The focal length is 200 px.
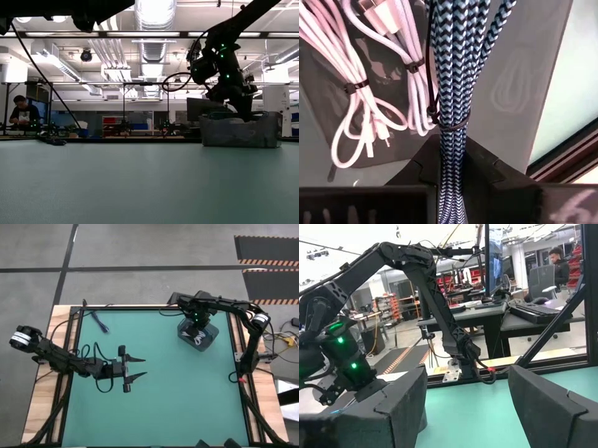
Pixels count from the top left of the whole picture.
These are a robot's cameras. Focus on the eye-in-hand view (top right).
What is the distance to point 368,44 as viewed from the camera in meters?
0.134

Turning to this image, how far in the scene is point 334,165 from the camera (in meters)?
0.182

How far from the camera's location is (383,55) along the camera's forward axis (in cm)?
14.1

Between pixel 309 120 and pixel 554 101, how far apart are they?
0.736 ft

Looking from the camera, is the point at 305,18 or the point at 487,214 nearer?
the point at 487,214

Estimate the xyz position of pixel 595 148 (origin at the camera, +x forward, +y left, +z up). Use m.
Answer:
(0.266, -0.183, -0.046)

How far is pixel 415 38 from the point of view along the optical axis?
0.130 m

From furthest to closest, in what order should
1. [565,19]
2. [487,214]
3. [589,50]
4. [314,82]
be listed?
[589,50], [565,19], [314,82], [487,214]

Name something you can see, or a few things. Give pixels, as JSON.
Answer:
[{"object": "dark tie", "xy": [449, 124]}]

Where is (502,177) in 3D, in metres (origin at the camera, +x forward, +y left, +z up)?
(0.063, -0.016, -0.020)

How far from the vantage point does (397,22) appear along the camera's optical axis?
4.74 inches

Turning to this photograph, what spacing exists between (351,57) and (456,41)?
8.7 cm

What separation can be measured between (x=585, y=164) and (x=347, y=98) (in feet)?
0.969

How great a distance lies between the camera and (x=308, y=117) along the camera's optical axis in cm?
15.2

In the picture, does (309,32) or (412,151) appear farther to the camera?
(412,151)

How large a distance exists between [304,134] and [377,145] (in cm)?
6.0

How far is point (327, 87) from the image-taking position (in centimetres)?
14.4

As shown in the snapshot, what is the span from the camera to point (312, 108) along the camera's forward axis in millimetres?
148
